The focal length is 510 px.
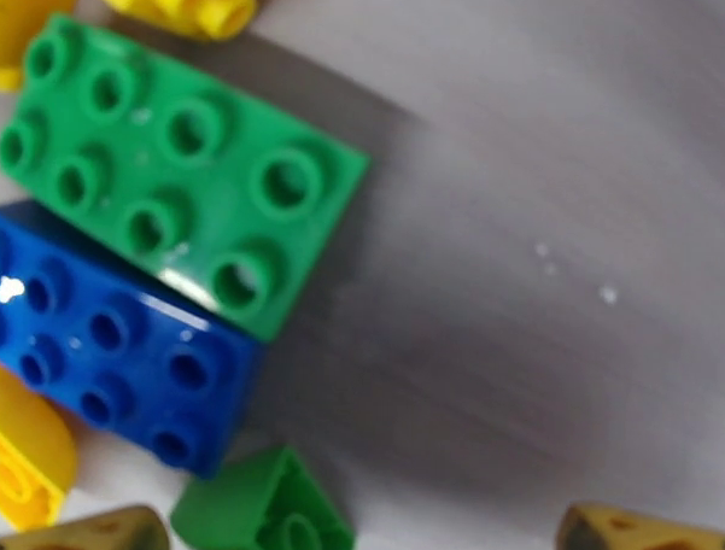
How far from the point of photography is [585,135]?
0.268 feet

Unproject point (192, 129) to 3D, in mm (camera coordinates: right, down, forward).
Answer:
(-25, -21, 69)

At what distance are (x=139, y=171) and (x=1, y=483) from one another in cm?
8.9

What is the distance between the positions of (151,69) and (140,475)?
0.310 feet

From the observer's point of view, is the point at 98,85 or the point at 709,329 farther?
the point at 709,329

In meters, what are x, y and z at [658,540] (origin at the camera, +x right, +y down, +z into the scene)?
(0.053, 0.047, 0.068)

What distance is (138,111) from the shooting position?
0.225 ft

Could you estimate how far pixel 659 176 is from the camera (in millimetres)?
82

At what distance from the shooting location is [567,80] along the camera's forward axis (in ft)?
0.261

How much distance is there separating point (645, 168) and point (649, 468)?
68mm

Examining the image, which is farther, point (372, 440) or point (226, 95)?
point (372, 440)

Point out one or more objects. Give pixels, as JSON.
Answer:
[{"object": "small green brick", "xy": [270, 546]}]

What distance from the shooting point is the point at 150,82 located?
0.067 meters

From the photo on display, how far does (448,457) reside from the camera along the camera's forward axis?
0.327 ft

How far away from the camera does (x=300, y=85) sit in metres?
0.084

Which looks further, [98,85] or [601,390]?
[601,390]

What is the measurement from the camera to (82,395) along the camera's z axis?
3.14 inches
